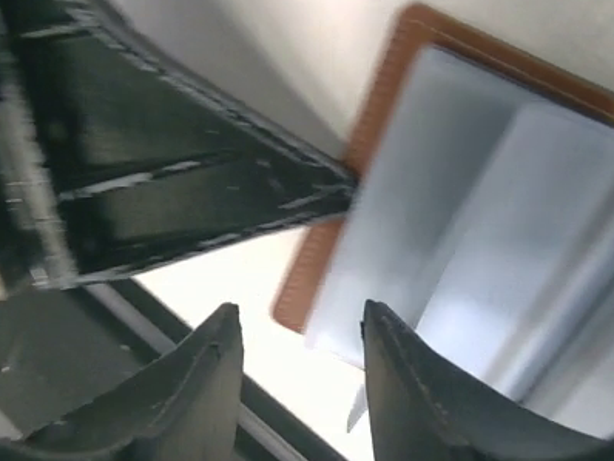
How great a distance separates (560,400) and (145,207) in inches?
5.00

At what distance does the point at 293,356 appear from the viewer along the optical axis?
0.219 m

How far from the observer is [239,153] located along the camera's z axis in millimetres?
165

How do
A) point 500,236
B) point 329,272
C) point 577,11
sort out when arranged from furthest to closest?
point 329,272 → point 500,236 → point 577,11

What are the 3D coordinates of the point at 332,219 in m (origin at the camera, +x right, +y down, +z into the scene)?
(0.008, -0.003, 0.180)

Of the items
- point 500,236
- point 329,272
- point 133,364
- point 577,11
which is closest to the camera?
point 577,11

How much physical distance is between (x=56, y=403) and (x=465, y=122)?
0.884ft

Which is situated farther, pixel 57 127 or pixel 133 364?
pixel 133 364

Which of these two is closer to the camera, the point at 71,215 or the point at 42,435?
the point at 42,435

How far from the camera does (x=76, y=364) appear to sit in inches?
11.63

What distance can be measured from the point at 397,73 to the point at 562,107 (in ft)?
0.143

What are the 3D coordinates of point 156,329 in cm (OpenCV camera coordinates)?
(-6.6, 4.3, 26.4)

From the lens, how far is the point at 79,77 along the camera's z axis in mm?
148

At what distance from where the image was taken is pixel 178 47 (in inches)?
8.03

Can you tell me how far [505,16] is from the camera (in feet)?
0.472

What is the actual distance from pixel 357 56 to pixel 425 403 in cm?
11.1

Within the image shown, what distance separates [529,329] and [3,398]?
12.44 inches

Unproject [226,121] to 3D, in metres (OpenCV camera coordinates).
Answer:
(-0.022, -0.029, 0.162)

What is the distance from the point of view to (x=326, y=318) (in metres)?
0.184

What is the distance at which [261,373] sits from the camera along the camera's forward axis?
0.760 feet

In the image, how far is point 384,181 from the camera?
0.534 ft

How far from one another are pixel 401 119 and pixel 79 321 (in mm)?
197

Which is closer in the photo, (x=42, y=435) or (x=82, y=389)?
(x=42, y=435)
